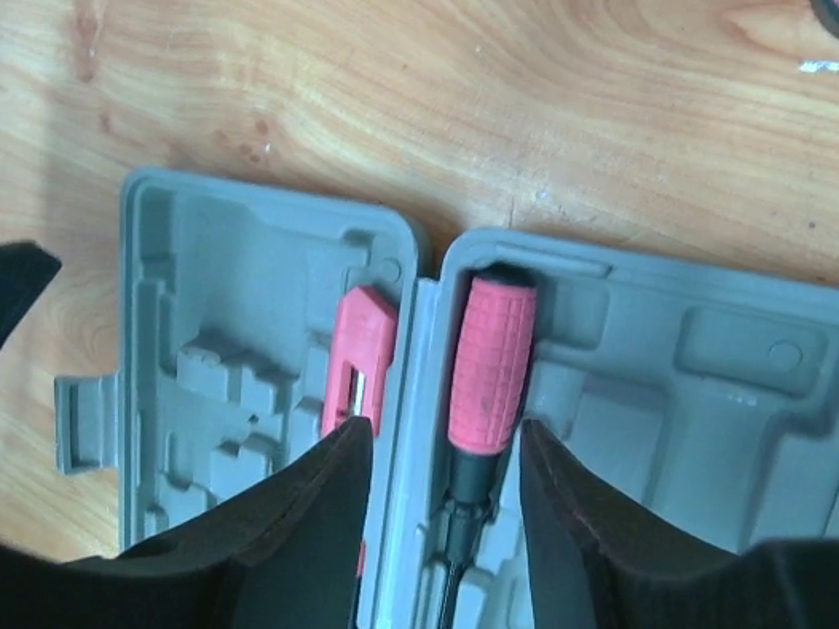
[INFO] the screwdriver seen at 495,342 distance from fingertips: 43 millimeters.
